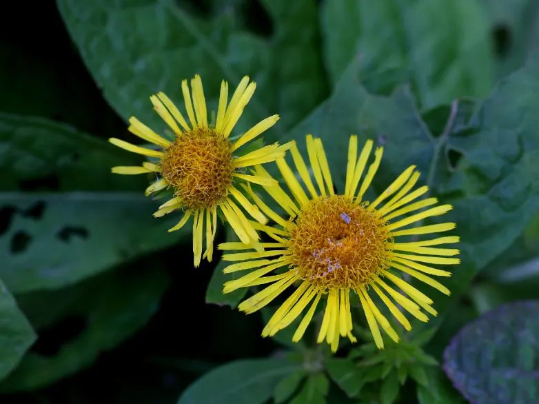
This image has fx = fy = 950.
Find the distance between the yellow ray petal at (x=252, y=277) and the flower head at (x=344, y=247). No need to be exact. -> 14 mm
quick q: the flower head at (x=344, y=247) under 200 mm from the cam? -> Yes
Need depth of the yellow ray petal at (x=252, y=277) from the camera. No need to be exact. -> 137 mm
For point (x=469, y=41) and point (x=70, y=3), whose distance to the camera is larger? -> Point (x=469, y=41)
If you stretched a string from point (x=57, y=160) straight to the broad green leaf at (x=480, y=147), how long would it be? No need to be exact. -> 76 mm
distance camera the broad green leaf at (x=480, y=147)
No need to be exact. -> 162 mm
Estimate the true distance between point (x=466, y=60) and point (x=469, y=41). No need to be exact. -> 4 mm
